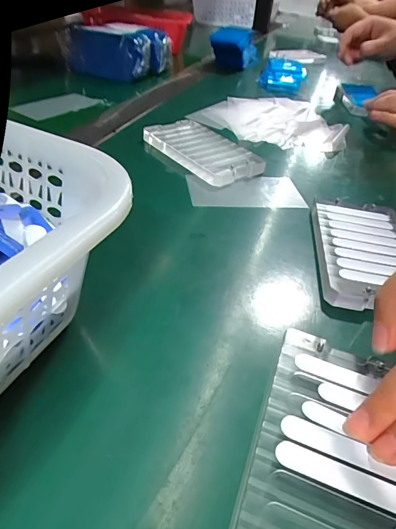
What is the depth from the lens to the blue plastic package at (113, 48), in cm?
60.6
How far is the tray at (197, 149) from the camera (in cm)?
37.8
